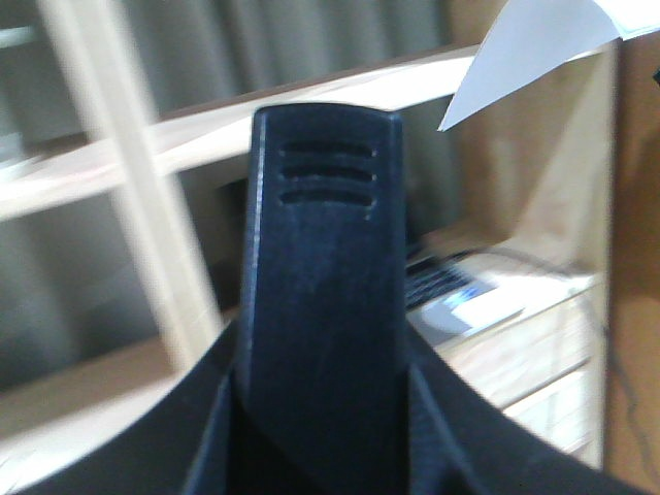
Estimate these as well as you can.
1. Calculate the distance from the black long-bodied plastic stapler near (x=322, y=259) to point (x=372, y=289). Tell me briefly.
1.1 cm
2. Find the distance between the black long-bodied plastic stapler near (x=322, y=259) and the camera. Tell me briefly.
That's 9.8 cm.
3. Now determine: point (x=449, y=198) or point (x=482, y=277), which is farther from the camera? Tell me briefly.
Point (x=449, y=198), it's more distant.
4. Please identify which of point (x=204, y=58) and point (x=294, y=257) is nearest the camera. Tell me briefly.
Point (x=294, y=257) is in front.
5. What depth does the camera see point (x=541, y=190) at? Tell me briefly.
Roughly 83.1 cm.
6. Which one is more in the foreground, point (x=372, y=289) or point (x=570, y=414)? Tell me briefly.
Point (x=372, y=289) is closer.
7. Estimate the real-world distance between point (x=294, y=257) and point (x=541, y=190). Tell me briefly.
About 82.1 cm apart.
